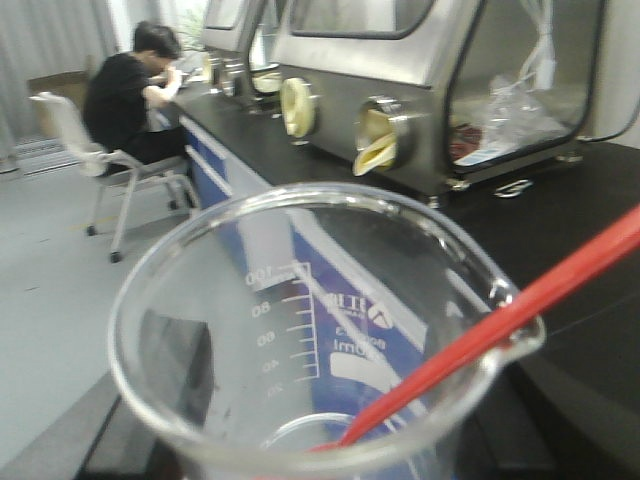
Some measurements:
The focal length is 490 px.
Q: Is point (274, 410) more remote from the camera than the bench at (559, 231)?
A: Nope.
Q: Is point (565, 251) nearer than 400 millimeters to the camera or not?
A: Nope.
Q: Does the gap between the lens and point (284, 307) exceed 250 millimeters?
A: Nope.
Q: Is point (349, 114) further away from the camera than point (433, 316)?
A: Yep.
